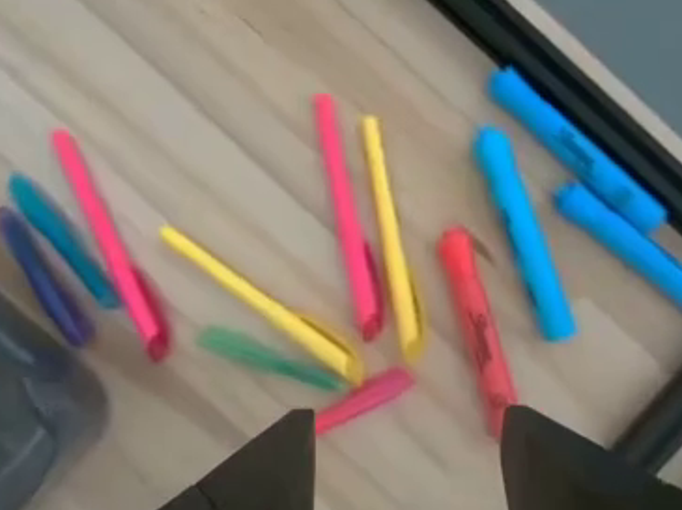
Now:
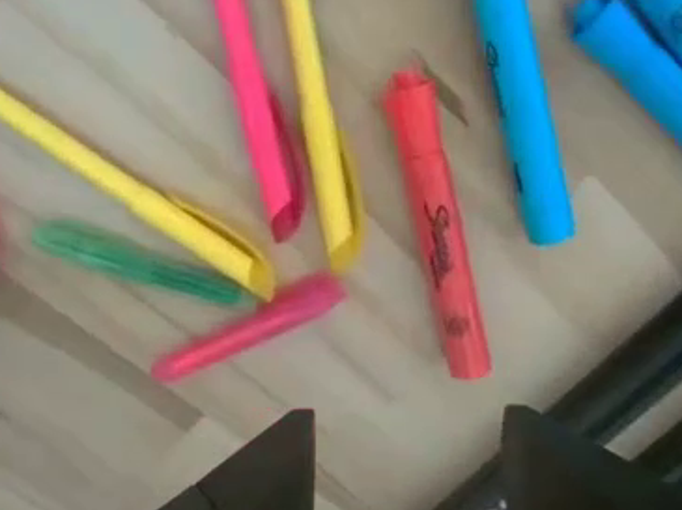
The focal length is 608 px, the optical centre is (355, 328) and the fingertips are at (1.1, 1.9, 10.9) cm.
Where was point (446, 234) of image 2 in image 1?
[485, 333]
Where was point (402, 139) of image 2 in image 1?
[450, 270]
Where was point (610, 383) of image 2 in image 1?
[625, 451]
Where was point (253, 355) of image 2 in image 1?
[345, 433]
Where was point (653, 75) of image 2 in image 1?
[610, 226]
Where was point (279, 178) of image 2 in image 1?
[368, 297]
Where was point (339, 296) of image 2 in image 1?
[409, 382]
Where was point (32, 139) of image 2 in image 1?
[207, 272]
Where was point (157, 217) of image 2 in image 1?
[284, 324]
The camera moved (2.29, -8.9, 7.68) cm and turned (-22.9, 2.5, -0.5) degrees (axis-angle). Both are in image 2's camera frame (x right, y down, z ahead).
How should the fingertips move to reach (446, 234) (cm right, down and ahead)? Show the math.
In image 1: (485, 333)
Lens distortion: small
Corrected for the turn = (485, 333) rotated by (22.9, -2.5, 0.5) degrees = (468, 79)
Disparity in y = 79 - 234 = -155 px
Pixels from centre = 79 - 328 = -249 px
Depth = (focal length * move down - pixels from centre * move ahead) / disparity = (608 * (-8.9) - (-249) * 7.68) / (-155) = (-5411.2 - (-1912.32)) / (-155) = -3498.88 / (-155) = 22.6 cm
Right of the camera = (x - centre x) * depth / focal length = (446 - 355) * 22.6 / 608 = 3.4 cm
Down from the camera = (y - centre y) * depth / focal length = (234 - 328) * 22.6 / 608 = -3.5 cm
Offset = (right, down, depth) - fingertips = (3.4, -3.5, 22.6) - (1.1, 1.9, 10.9) = (2.3, -5.4, 11.7) cm
If I closed now, would that point be between the fingertips? no
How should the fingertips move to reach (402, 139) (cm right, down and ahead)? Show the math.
In image 1: (450, 270)
Lens distortion: small
Corrected for the turn = (450, 270) rotated by (22.9, -2.5, 0.5) degrees = (435, 2)
Disparity in y = 2 - 139 = -137 px
Pixels from centre = 2 - 328 = -326 px
Depth = (focal length * move down - pixels from centre * move ahead) / disparity = (608 * (-8.9) - (-326) * 7.68) / (-137) = (-5411.2 - (-2503.68)) / (-137) = -2907.52 / (-137) = 21.2 cm
Right of the camera = (x - centre x) * depth / focal length = (402 - 355) * 21.2 / 608 = 1.6 cm
Down from the camera = (y - centre y) * depth / focal length = (139 - 328) * 21.2 / 608 = -6.6 cm
Offset = (right, down, depth) - fingertips = (1.6, -6.6, 21.2) - (1.1, 1.9, 10.9) = (0.5, -8.5, 10.3) cm
If I closed now, would that point be between the fingertips? no
